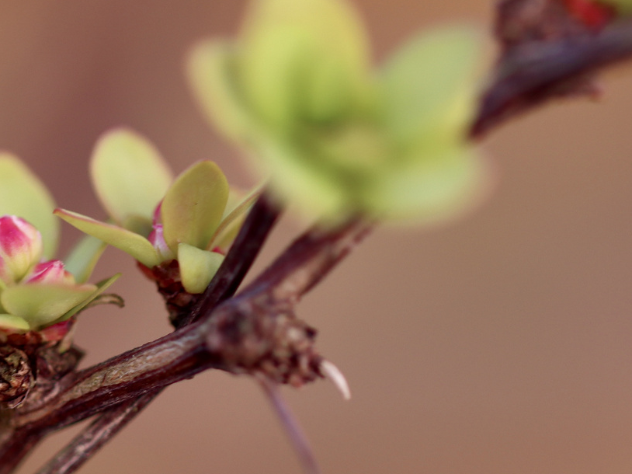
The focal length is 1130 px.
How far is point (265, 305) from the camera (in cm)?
6.0
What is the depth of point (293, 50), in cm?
5.0
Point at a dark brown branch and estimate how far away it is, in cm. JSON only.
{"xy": [196, 336], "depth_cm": 6.3}
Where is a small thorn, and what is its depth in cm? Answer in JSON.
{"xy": [293, 433], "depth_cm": 6.4}
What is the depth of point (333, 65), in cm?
5.1
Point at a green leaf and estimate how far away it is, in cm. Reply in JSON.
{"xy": [302, 48], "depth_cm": 5.0}
